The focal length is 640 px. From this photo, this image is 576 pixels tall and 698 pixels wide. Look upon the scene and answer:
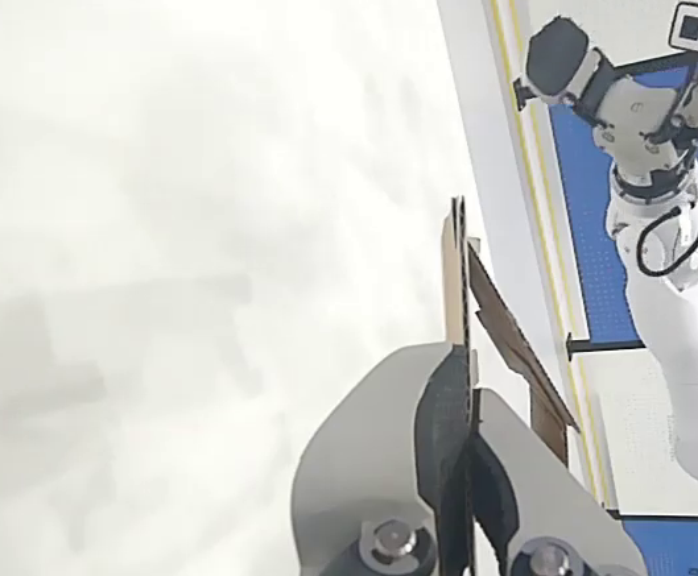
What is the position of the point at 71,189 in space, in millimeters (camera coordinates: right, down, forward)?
(-126, -44, 326)

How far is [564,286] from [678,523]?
1798 millimetres

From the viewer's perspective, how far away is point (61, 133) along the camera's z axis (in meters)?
0.326

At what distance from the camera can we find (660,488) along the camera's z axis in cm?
387.0

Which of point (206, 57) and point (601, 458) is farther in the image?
point (601, 458)

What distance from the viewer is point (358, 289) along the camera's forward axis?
0.546 m

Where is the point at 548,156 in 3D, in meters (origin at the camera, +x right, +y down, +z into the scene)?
(1.031, -0.694, 3.313)

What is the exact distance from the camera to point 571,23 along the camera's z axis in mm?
487

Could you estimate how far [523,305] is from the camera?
297.8cm

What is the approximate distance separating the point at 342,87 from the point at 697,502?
4.250 m

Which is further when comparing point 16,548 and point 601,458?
point 601,458

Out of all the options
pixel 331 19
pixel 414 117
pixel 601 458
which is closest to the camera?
pixel 331 19

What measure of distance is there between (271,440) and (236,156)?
0.599 ft

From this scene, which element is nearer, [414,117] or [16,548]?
[16,548]

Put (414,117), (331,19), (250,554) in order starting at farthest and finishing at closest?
(414,117), (331,19), (250,554)

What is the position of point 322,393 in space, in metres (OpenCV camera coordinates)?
(-0.020, 0.079, 0.482)

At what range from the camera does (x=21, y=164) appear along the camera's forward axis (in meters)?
0.307

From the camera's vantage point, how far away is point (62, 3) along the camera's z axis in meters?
0.337

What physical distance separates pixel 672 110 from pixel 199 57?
0.322m

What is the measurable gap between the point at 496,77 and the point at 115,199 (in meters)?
2.888

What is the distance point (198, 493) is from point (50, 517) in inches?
3.53

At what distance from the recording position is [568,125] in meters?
3.197

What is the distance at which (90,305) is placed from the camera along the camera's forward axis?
1.058 feet
